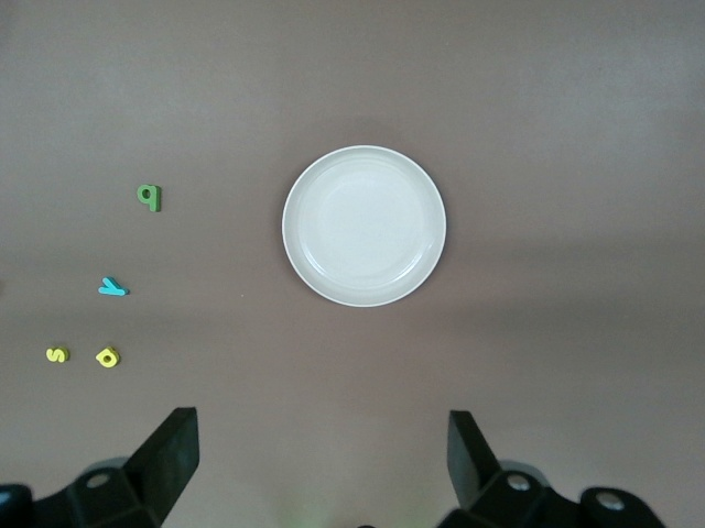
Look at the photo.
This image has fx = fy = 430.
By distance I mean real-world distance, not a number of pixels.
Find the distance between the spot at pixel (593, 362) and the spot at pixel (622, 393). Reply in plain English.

A straight line from the spot at pixel (593, 362) to the spot at pixel (622, 393) would be 6.6 centimetres long.

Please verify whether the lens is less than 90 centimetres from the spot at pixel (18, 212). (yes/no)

Yes

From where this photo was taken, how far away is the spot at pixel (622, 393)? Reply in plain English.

From the viewpoint of this photo, the spot at pixel (622, 393) is 58.8 centimetres away.

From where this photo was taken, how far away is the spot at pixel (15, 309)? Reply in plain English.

Along the camera's viewing axis, the spot at pixel (15, 309) is 57.5 centimetres out.

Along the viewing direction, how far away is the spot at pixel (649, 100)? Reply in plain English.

The scene depth at the spot at pixel (649, 100) is 50.0 centimetres.

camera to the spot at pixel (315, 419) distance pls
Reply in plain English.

Along the camera's viewing axis, the spot at pixel (315, 419) is 60.8 centimetres out.

